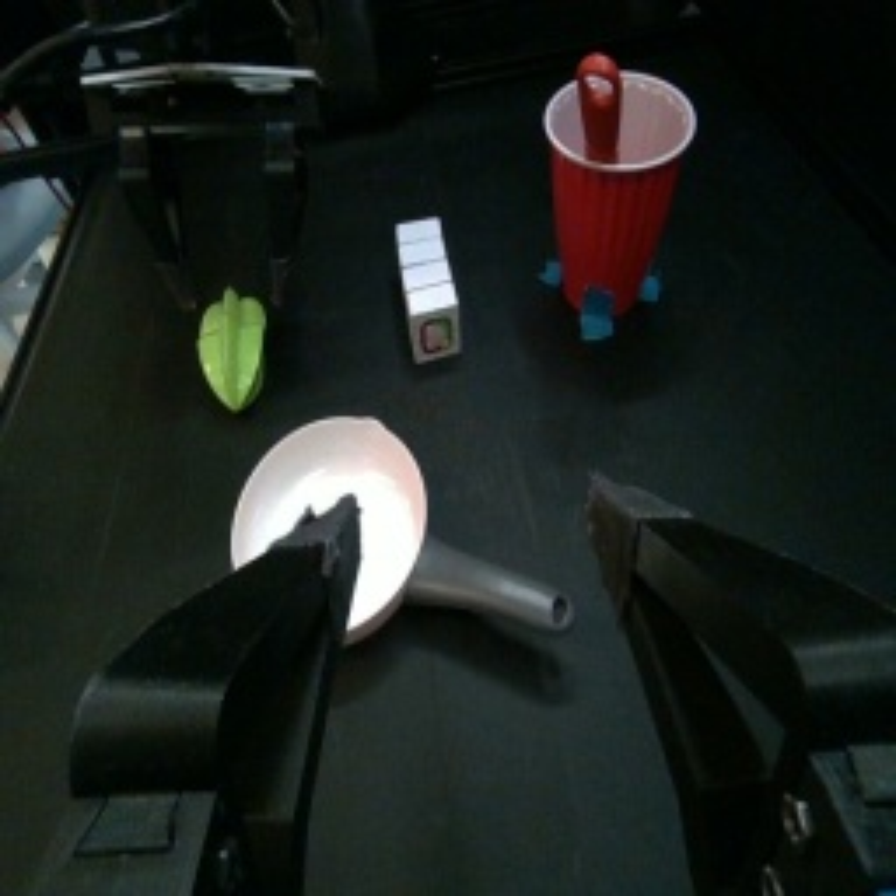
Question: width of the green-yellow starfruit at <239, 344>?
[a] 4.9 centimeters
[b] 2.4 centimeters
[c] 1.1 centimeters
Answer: a

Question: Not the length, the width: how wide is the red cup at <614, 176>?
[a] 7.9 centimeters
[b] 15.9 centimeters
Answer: a

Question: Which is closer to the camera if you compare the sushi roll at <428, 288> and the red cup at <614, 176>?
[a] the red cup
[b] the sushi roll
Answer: a

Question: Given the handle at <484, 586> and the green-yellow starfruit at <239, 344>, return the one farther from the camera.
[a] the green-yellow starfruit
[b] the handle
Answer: a

